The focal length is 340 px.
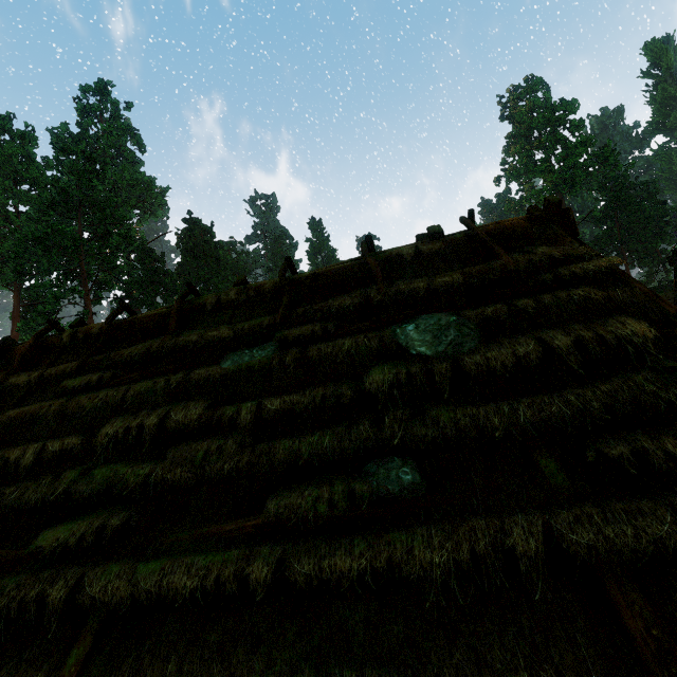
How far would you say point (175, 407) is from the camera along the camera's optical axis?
15.2ft

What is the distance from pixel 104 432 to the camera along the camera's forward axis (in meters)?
4.62

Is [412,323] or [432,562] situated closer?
[432,562]

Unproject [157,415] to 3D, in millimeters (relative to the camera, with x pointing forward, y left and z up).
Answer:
(4602, 2466, -1043)

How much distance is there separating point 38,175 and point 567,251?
67729 mm

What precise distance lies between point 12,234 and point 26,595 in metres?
64.1

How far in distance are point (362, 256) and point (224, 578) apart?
529 centimetres

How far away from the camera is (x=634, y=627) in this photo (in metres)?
2.00

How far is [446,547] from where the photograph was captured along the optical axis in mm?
2518

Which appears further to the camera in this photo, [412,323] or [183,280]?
[183,280]

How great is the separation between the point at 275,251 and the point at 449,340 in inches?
2548

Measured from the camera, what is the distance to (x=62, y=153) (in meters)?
39.7

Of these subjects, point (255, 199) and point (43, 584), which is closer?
point (43, 584)

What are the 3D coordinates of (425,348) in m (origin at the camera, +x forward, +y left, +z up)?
(4.05, -1.05, -0.12)

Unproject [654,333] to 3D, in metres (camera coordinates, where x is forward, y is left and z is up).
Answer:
(3.53, -3.29, 0.05)

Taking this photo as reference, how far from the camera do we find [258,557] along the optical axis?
281 cm

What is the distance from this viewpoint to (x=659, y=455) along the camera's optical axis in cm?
256

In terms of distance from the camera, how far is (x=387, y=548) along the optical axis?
2623 millimetres

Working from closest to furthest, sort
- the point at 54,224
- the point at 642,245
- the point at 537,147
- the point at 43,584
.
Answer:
1. the point at 43,584
2. the point at 54,224
3. the point at 642,245
4. the point at 537,147

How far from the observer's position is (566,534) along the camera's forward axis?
2383mm

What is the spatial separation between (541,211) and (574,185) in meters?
68.5

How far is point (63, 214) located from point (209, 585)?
52.5 meters

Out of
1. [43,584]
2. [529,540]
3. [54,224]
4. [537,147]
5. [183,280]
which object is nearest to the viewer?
[529,540]
